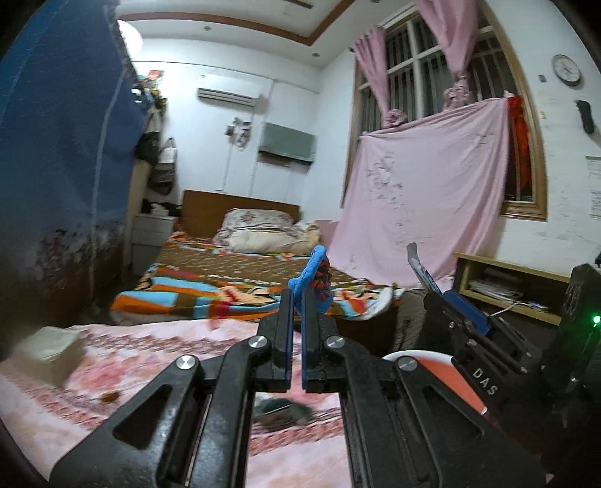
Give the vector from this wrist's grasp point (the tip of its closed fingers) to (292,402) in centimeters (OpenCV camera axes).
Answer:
(-0.4, 13.3, 6.4)

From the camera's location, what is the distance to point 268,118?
2600 mm

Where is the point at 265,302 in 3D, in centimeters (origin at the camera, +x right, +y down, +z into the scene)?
(-11.9, 24.4, 86.6)

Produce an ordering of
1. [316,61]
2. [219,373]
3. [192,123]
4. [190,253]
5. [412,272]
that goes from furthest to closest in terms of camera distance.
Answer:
[316,61] → [192,123] → [190,253] → [412,272] → [219,373]

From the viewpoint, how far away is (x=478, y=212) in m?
0.889

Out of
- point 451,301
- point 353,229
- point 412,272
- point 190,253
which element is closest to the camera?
point 451,301

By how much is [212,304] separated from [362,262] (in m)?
1.273

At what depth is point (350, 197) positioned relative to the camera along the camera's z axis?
1.949 m

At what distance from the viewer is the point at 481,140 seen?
34.43 inches

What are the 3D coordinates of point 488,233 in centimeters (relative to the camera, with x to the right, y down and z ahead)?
(89.9, -2.7, 80.7)

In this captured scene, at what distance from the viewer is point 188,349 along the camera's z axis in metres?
0.287

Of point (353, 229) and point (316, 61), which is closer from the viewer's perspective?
point (353, 229)

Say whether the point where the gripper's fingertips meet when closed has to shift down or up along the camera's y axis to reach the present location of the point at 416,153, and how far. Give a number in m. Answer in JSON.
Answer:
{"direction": "up", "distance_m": 0.617}

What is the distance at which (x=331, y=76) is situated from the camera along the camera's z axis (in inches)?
98.69

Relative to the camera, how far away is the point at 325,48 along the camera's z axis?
2.293 metres

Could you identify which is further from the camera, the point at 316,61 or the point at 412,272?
the point at 316,61

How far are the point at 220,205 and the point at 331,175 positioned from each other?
1.247 meters

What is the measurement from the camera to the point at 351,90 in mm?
2083

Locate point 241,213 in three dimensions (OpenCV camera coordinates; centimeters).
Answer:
(-56.0, -26.9, 229.3)

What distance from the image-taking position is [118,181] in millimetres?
1190

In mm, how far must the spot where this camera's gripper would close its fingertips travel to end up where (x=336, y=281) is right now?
1288

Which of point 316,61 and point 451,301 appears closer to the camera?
point 451,301

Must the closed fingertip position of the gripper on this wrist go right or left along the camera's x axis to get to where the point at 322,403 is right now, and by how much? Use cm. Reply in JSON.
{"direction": "right", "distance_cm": 3.3}

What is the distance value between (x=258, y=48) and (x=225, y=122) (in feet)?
4.233

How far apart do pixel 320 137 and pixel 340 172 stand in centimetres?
76.9

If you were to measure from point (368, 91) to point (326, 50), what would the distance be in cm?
121.7

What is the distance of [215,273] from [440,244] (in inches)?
49.62
